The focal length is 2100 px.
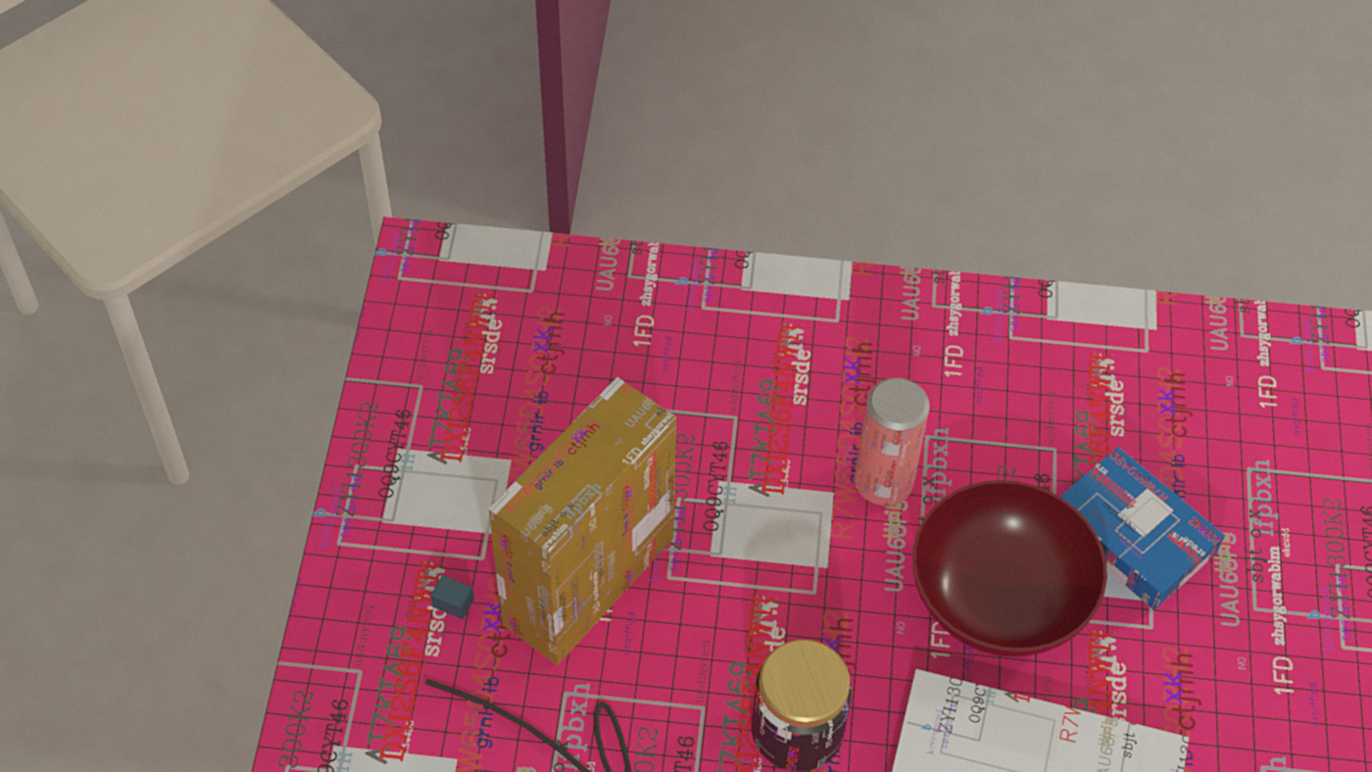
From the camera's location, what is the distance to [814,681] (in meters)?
1.67

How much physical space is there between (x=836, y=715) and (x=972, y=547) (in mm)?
249

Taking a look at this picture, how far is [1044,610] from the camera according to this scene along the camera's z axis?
5.965ft

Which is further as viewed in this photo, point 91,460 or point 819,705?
point 91,460

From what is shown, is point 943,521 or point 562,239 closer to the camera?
point 943,521

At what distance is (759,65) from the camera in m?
3.31

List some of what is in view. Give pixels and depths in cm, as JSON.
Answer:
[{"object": "can", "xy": [891, 441], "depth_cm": 178.6}, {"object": "box", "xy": [585, 519], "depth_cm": 164.9}]

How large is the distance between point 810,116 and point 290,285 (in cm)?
83.9

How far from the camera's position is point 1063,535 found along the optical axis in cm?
183.3

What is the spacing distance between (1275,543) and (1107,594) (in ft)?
0.54

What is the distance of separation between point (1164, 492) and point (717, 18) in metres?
1.70

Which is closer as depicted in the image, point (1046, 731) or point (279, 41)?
point (1046, 731)

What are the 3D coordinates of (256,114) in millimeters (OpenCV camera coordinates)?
(-540, -342, 2640)

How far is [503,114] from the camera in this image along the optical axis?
10.660ft

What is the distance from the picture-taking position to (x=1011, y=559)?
1.85 meters

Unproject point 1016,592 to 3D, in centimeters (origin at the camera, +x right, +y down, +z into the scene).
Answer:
(28.8, 17.9, 182.9)

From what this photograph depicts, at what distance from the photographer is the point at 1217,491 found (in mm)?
1894

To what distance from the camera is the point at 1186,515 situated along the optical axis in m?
1.84
